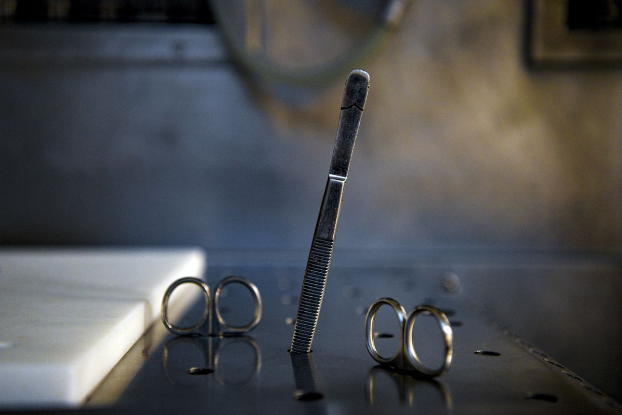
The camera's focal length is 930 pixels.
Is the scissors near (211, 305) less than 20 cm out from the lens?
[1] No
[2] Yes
[1] No
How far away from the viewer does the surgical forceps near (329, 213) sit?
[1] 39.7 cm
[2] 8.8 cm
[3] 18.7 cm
[1] 39.7 cm
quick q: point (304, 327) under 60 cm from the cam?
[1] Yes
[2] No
[1] Yes
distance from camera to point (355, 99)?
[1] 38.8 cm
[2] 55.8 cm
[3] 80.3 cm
[1] 38.8 cm
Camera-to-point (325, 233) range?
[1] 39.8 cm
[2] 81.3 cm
[1] 39.8 cm
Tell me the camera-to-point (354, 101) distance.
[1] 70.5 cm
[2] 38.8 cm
[2] 38.8 cm
